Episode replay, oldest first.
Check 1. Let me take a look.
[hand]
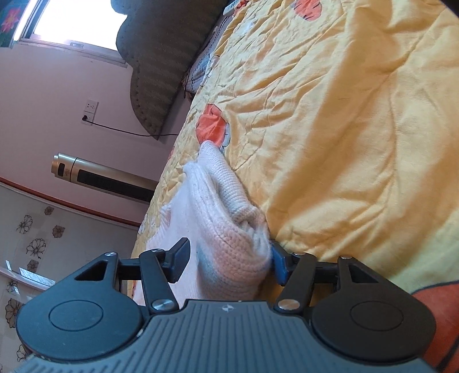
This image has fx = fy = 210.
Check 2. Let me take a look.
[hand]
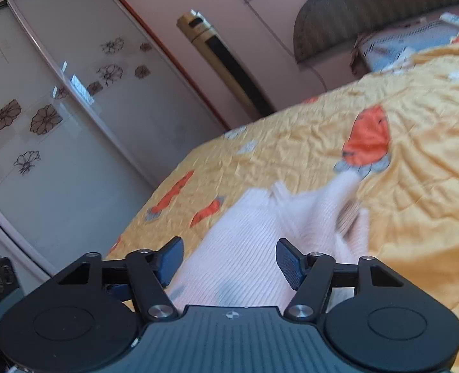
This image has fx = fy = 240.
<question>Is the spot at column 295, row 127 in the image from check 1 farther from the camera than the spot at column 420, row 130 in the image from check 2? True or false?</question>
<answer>False</answer>
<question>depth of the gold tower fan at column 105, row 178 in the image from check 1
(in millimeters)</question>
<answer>923 millimeters</answer>
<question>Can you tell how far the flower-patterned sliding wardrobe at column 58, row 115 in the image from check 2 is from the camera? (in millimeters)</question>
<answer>926 millimeters</answer>
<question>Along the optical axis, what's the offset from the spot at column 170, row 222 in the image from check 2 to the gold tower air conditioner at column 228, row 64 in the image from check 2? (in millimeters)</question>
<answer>373 millimeters</answer>
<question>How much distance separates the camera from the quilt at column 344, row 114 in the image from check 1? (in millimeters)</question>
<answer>112 millimeters</answer>
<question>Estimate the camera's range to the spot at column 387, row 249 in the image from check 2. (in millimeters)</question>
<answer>196 millimeters</answer>
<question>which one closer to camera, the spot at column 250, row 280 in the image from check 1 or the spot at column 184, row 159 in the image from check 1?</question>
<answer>The spot at column 250, row 280 in the image from check 1</answer>
